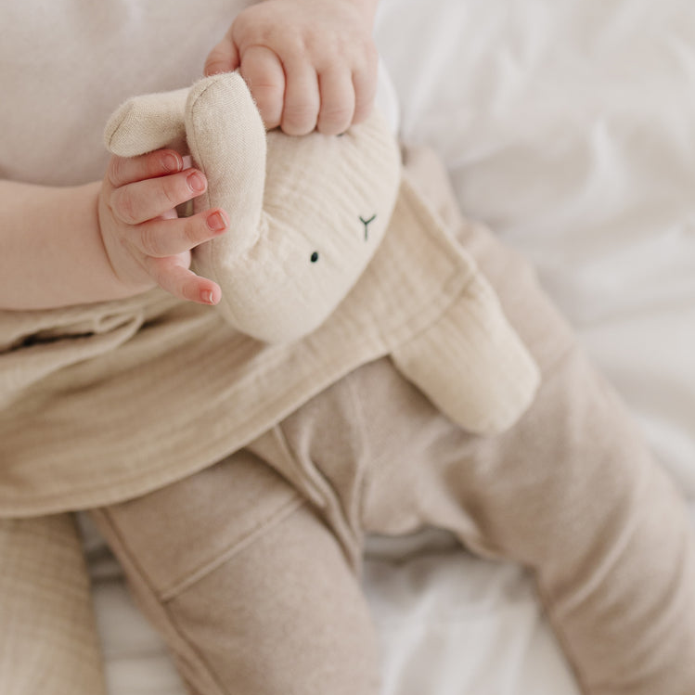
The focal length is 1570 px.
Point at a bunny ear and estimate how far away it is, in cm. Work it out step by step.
Position in the image: (229, 158)
Edge pixels: (219, 75), (239, 253)
Apparent span = sqrt((239 - 219)**2 + (253 - 75)**2) = 179 px
Real span ~ 6.8 cm
Distance from the camera = focal length * real span / apparent span = 1570 * 6.8 / 179 = 59.6 cm
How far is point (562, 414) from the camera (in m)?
0.759
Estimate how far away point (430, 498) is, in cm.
76.7
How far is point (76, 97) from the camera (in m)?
0.753
